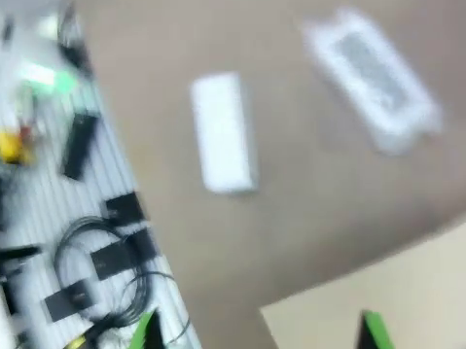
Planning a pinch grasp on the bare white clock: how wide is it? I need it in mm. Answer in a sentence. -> Width-wise, the bare white clock comes in at 64 mm.
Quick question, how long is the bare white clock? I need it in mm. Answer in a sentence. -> From one end to the other, the bare white clock is roughly 141 mm.
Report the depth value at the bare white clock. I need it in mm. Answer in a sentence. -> Judging by eye, the bare white clock is 381 mm from the camera.
